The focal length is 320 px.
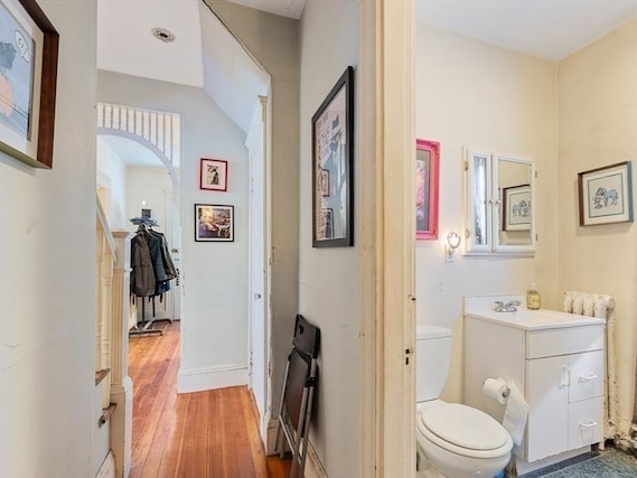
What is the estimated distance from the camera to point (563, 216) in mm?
2308

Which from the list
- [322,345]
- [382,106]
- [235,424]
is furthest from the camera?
[235,424]

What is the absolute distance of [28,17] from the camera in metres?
0.82

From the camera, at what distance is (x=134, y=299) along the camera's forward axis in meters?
5.12

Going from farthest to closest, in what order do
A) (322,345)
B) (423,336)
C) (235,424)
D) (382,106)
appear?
(235,424) > (423,336) > (322,345) > (382,106)

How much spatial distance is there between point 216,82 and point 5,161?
215cm

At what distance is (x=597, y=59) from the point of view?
83.0 inches

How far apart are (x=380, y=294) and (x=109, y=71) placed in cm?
305

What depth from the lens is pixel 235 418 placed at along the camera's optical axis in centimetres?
233

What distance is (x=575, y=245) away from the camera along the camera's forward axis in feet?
7.28

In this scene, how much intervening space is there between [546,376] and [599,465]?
684mm

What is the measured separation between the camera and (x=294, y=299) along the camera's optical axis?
6.35 ft

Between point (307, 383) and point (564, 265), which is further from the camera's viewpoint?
point (564, 265)

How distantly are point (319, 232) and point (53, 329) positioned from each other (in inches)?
39.0

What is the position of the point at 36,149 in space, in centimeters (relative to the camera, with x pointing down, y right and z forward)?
(-23, -73, 87)

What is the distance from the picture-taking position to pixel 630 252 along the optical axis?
1919 millimetres

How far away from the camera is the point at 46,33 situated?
907mm

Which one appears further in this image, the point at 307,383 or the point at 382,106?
the point at 307,383

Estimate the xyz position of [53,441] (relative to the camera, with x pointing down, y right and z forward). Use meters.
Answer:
(0.60, -0.78, 0.98)

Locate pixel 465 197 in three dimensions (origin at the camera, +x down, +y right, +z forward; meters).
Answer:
(-0.28, 0.98, 2.13)

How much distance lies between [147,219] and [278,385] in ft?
12.3

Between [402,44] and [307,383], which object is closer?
[402,44]

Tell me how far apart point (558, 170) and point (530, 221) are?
0.47 meters
